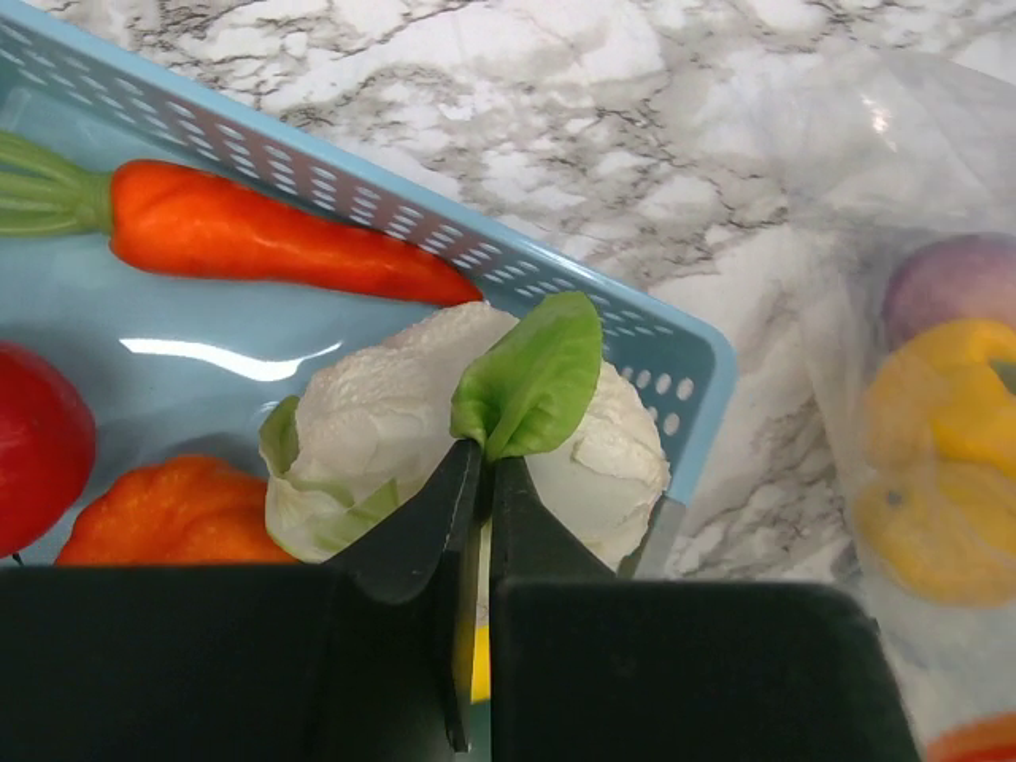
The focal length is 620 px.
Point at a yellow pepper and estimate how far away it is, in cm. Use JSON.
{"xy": [940, 400], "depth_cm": 27.5}
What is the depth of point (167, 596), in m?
0.03
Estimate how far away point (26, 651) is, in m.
0.03
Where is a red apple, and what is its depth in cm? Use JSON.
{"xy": [48, 424], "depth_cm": 19.8}
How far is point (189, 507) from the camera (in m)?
0.21
